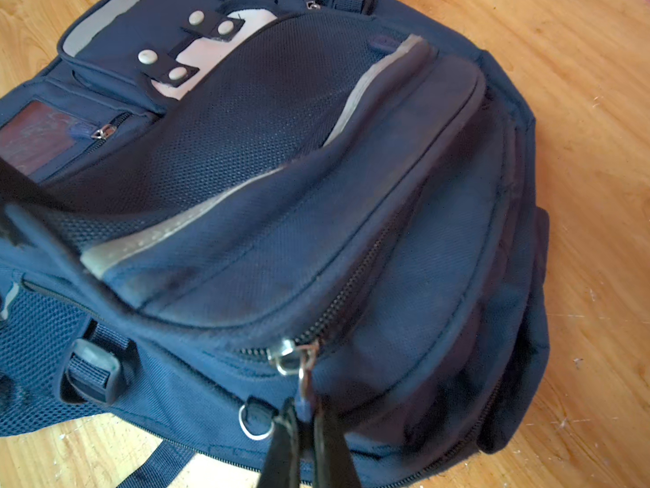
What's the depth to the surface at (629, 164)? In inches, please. 11 inches
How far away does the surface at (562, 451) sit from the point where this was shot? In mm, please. 217 millimeters
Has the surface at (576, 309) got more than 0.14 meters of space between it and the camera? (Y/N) Y
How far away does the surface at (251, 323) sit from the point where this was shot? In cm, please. 8 centimeters
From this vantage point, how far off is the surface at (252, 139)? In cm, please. 14 centimeters
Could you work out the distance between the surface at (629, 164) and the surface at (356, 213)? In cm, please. 30 centimeters
